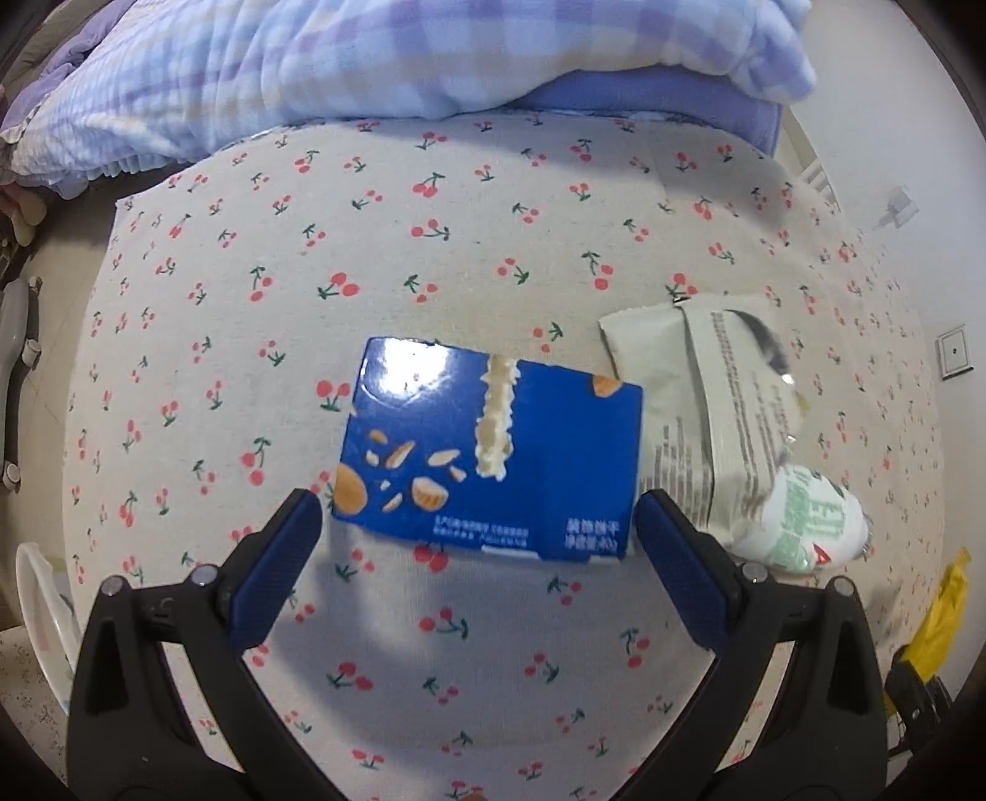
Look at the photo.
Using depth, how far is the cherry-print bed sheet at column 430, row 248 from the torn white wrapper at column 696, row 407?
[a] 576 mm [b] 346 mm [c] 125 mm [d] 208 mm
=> c
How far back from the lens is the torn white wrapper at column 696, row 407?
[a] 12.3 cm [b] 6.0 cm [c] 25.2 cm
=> a
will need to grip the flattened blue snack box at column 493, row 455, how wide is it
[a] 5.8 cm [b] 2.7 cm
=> a
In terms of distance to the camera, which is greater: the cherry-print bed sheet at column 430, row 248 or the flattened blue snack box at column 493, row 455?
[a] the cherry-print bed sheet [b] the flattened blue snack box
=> a
